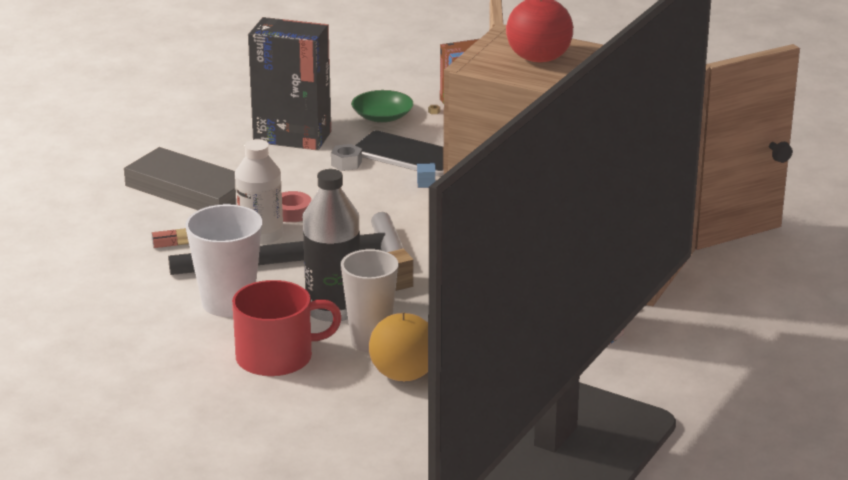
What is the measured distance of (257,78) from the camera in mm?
2709

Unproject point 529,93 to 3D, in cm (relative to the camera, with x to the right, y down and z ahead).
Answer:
(12.5, -17.4, 231.8)

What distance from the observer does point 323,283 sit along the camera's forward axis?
2.327m

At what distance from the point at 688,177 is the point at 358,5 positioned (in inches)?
43.00

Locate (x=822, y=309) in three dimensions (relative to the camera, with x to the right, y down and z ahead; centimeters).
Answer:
(48.5, 8.5, 237.7)

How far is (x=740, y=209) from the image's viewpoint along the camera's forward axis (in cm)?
249.9

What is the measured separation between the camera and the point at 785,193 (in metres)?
2.633

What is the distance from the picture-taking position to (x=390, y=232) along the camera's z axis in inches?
97.91

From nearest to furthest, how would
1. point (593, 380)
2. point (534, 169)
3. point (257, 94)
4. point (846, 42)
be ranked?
point (534, 169)
point (593, 380)
point (257, 94)
point (846, 42)

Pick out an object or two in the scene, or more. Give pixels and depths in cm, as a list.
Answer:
- bottle (329,242): 229.7 cm

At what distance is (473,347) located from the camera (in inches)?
71.73

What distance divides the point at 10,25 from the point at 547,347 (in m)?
1.452

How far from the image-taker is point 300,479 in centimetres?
208.0

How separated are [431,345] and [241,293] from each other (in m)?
0.564

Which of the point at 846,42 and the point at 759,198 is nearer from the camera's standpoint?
the point at 759,198

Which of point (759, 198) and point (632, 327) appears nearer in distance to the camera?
point (632, 327)

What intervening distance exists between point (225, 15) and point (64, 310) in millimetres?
906

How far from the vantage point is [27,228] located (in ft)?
8.363
